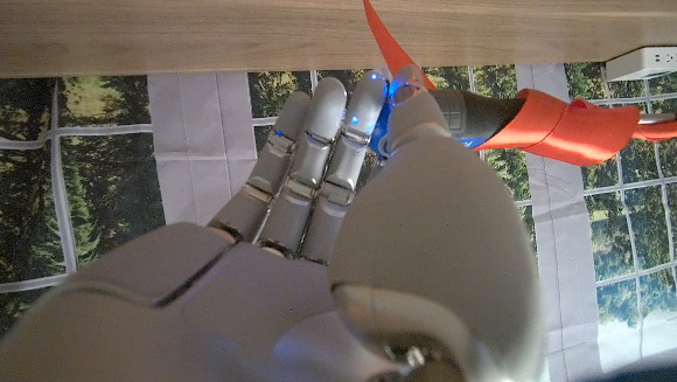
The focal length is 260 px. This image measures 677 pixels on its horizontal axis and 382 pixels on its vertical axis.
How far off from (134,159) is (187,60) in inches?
6.58

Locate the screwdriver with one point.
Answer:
(483,105)

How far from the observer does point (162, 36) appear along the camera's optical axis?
0.34 metres

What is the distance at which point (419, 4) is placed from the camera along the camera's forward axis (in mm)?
326

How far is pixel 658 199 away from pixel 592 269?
0.27 metres

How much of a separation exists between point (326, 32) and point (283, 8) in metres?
0.07

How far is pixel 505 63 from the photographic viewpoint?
54.8cm

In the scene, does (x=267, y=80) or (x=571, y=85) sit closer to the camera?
(x=267, y=80)

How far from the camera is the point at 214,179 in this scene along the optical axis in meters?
0.46

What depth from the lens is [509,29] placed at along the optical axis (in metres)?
0.41

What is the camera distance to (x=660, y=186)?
24.06 inches

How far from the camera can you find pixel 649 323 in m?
0.59

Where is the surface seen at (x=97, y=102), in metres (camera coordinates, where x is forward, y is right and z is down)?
(0.430, -0.372, -0.127)

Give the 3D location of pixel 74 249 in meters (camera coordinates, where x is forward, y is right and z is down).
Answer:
(0.414, -0.397, 0.082)

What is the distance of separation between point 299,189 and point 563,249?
2.294ft

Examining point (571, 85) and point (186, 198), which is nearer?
point (186, 198)

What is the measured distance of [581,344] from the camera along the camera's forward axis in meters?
0.56
